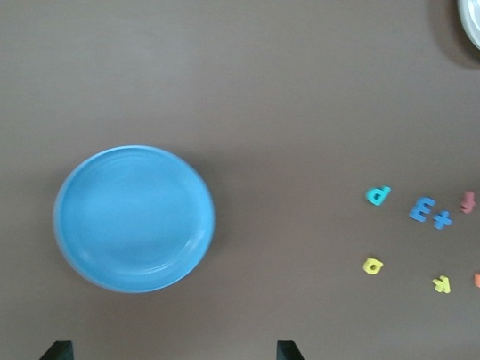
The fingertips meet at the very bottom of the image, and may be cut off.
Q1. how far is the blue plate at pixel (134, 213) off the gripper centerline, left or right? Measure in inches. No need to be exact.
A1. Maybe 3 inches left.

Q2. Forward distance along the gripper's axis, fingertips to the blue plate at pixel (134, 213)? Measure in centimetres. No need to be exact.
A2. 30 centimetres in the pointing direction.

